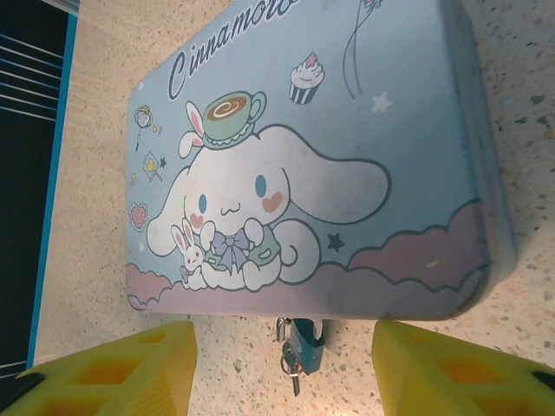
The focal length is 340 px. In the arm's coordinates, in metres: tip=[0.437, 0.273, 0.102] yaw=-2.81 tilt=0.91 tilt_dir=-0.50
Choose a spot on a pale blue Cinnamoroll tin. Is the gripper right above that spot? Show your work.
Pale blue Cinnamoroll tin: pixel (303, 156)
Going straight down, the gripper lands at: (315, 329)
Offset right in the image ≈ 0.000 m
Offset up in the image ≈ 0.055 m
Image right, in the arm's axes = (cos(yaw), sin(yaw)) = (cos(-2.81), sin(-2.81)) = (-0.946, -0.326)
Image up, in the arm's axes = (-sin(yaw), cos(yaw)) = (0.326, -0.946)
Move = offset right * image right + offset up * image up = 0.000 * (-0.946, -0.326) + 0.055 * (0.326, -0.946) = (0.018, -0.052) m
Target = tip + move = (0.437, 0.273) + (0.018, -0.052) = (0.455, 0.221) m
Length of the move = sqrt(0.018^2 + (-0.052)^2) = 0.055 m
Lined up (within 0.02 m)? 0.055 >= 0.02, so no
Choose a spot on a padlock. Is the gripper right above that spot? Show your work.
Padlock: pixel (305, 334)
Going straight down, the gripper lands at: (315, 329)
Offset right in the image ≈ -0.042 m
Offset up in the image ≈ -0.013 m
Image right, in the arm's axes = (cos(yaw), sin(yaw)) = (cos(-2.81), sin(-2.81)) = (-0.946, -0.326)
Image up, in the arm's axes = (-sin(yaw), cos(yaw)) = (0.326, -0.946)
Move = offset right * image right + offset up * image up = -0.042 * (-0.946, -0.326) + (-0.013) * (0.326, -0.946) = (0.035, 0.026) m
Target = tip + move = (0.437, 0.273) + (0.035, 0.026) = (0.472, 0.299) m
Length of the move = sqrt(0.035^2 + 0.026^2) = 0.044 m
Lined up (within 0.02 m)? 0.044 >= 0.02, so no
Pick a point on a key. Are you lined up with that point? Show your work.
Key: pixel (290, 371)
Going straight down, the gripper lands at: (315, 329)
Offset right in the image ≈ -0.069 m
Offset up in the image ≈ -0.040 m
Image right, in the arm's axes = (cos(yaw), sin(yaw)) = (cos(-2.81), sin(-2.81)) = (-0.946, -0.326)
Image up, in the arm's axes = (-sin(yaw), cos(yaw)) = (0.326, -0.946)
Move = offset right * image right + offset up * image up = -0.069 * (-0.946, -0.326) + (-0.040) * (0.326, -0.946) = (0.052, 0.060) m
Target = tip + move = (0.437, 0.273) + (0.052, 0.060) = (0.489, 0.333) m
Length of the move = sqrt(0.052^2 + 0.060^2) = 0.079 m
Lined up (within 0.02 m)? 0.079 >= 0.02, so no
